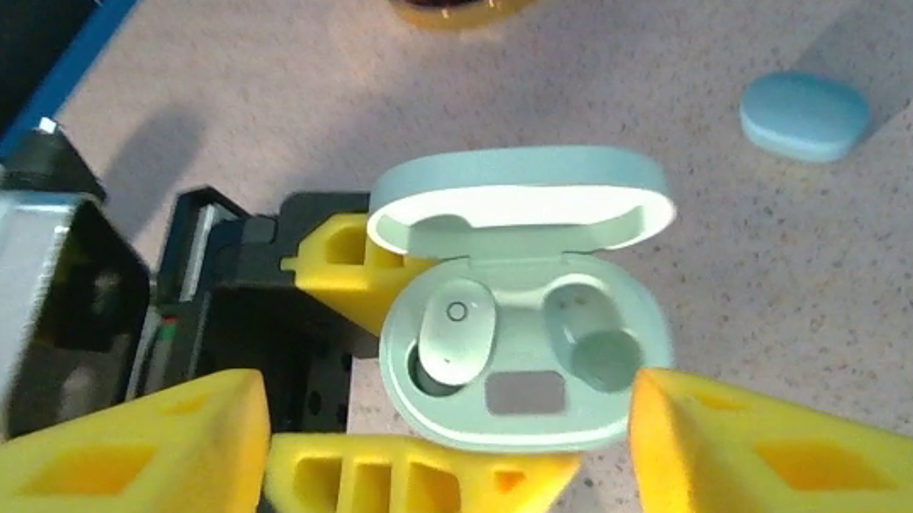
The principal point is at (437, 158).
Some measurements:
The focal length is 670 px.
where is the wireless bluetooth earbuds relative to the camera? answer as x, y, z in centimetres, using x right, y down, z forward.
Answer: [0.4, 3.6, 13.6]
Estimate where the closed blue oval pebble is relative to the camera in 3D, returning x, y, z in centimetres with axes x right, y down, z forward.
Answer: [18.5, -2.2, 33.3]
